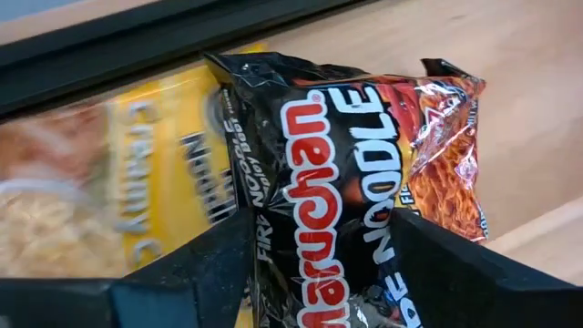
Which is closest to the camera between point column 562, row 132 and the yellow packet at column 101, row 183?
The yellow packet at column 101, row 183
Range to the dark packet at column 355, row 173?
9.0 cm
What depth does the camera see point column 393, row 145 at?
9.3 cm
How far from the camera would you say point column 452, row 179 is?
11.6 cm
Say which is nearer to the lens: point column 352, row 297 or point column 485, row 146.
Point column 352, row 297
